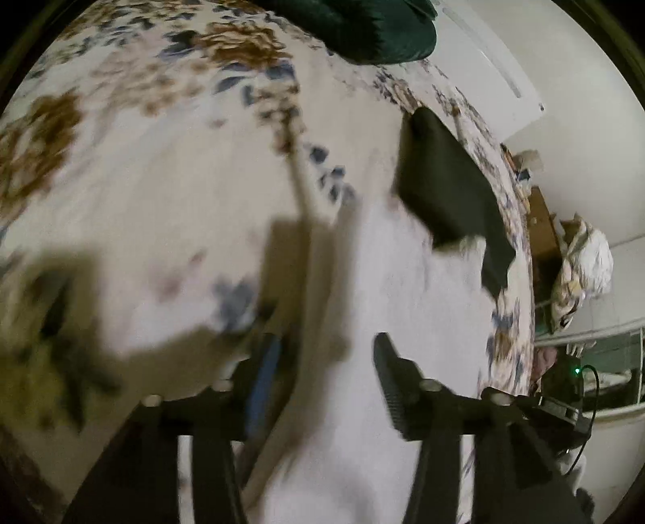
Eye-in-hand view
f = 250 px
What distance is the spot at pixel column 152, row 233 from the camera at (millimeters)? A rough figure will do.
139 millimetres.

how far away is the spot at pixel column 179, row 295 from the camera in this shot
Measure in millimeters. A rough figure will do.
142 millimetres.

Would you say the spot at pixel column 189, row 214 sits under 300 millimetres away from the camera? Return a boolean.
True

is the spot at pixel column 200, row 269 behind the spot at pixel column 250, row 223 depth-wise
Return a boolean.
False

